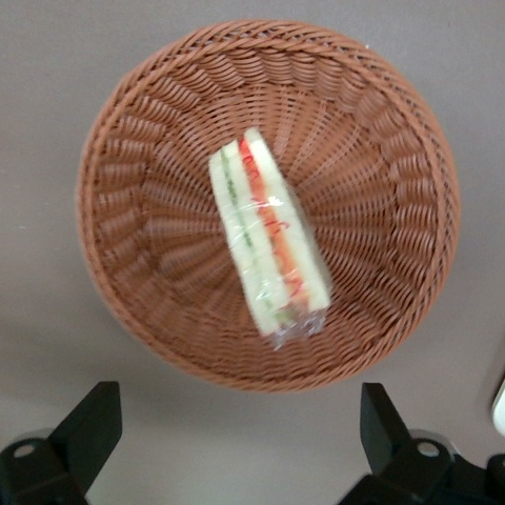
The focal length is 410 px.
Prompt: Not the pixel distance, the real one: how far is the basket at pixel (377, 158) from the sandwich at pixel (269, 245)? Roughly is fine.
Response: 13 centimeters

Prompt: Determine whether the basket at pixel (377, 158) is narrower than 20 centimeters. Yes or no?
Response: No

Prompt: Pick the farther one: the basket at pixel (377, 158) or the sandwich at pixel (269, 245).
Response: The basket

